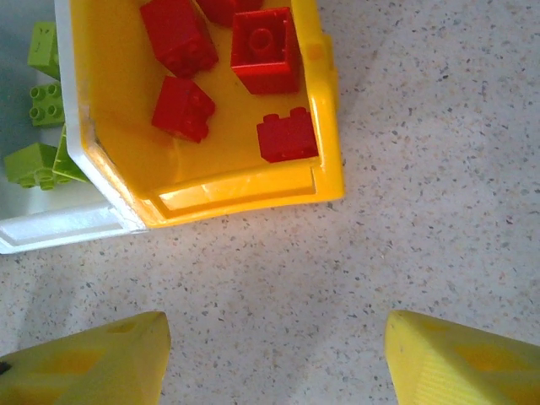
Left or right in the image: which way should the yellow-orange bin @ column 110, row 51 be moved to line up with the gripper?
right
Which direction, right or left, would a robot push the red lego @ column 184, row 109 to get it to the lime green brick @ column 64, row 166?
left
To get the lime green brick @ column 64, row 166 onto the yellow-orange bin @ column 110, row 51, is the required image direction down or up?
up
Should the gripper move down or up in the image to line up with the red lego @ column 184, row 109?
up
